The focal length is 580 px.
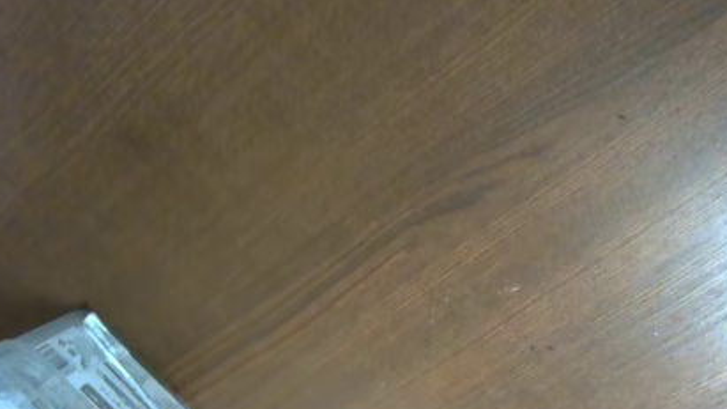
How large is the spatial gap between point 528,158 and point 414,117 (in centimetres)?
7.1

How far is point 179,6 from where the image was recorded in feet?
1.15

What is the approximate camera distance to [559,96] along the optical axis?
323 millimetres

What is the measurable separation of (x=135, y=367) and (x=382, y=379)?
0.530 ft

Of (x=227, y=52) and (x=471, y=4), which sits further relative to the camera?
(x=227, y=52)

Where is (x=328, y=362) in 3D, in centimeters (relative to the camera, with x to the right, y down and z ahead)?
(-2.2, 10.4, 37.6)

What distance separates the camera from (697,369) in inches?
13.21

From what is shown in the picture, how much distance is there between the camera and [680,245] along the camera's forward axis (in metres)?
0.33

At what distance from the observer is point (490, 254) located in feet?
1.13

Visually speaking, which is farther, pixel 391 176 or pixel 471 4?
pixel 391 176

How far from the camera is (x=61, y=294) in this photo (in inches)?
15.67

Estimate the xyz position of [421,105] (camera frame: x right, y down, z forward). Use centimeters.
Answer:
(3.5, -5.7, 33.7)

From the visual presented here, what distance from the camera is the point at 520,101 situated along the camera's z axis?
12.89 inches

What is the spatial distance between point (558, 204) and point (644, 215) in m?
0.05

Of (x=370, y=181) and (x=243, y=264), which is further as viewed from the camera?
(x=243, y=264)

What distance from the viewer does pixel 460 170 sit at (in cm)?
34.0

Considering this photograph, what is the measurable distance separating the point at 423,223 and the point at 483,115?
2.89 inches

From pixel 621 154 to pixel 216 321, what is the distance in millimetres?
274

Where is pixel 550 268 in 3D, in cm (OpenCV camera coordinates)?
(11.5, 3.9, 34.1)

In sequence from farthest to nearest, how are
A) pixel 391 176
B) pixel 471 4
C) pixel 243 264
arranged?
pixel 243 264 > pixel 391 176 > pixel 471 4

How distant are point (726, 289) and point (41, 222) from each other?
43.4cm

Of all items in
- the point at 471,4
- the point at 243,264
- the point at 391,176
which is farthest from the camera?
the point at 243,264

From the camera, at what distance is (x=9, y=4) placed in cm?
36.8
